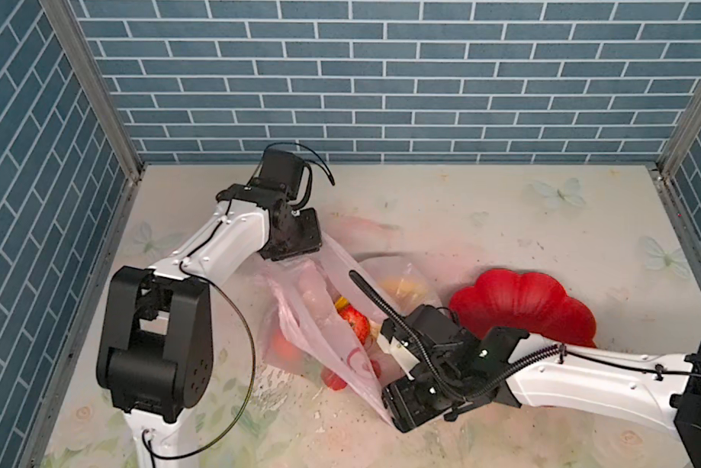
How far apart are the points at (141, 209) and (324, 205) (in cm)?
38.0
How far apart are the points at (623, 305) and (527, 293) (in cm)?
18.3
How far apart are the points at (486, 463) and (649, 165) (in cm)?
77.9
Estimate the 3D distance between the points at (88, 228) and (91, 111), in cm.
23.3
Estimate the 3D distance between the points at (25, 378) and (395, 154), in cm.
80.5
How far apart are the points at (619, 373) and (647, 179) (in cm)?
82.8
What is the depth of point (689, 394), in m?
0.476
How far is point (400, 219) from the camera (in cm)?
115.2
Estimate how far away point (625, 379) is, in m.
0.513
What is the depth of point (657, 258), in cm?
108.9
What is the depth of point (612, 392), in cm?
51.5
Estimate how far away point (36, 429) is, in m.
0.920
